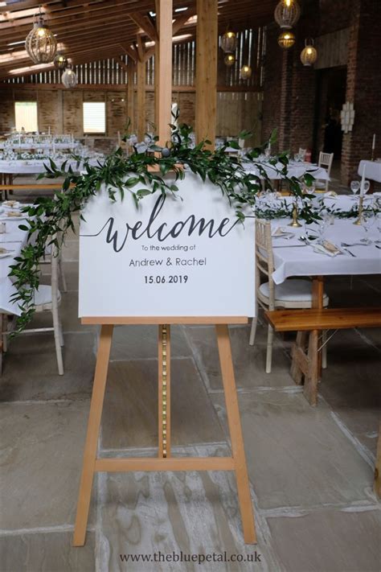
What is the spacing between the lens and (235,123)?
19.9 m

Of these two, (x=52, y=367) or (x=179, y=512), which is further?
(x=52, y=367)

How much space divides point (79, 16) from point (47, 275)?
6205 millimetres

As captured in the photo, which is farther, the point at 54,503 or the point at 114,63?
the point at 114,63

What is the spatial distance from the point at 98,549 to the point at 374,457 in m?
1.39

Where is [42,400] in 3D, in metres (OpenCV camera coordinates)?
(-0.83, 0.64, 3.54)

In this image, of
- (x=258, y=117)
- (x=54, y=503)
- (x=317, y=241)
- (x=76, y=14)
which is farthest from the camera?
(x=258, y=117)

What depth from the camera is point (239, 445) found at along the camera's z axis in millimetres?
2338

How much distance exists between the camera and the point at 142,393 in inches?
142

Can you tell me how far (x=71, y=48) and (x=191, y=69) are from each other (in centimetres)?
589

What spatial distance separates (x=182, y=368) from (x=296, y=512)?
1.56 metres

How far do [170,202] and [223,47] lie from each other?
39.6 ft

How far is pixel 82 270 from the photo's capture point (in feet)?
7.20

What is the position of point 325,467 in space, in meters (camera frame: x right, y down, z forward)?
(0.62, 0.83, 2.88)

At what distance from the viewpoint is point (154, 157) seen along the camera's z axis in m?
2.20

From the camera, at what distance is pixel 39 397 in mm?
3578

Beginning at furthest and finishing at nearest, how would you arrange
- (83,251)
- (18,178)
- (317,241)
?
1. (18,178)
2. (317,241)
3. (83,251)

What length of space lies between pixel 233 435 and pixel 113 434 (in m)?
1.02

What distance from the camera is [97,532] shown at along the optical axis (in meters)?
2.43

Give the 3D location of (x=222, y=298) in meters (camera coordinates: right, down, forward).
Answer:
(0.11, 0.04, 2.24)

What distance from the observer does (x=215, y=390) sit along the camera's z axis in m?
3.68

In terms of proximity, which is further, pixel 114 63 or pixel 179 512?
pixel 114 63

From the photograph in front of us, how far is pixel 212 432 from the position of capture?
320 centimetres
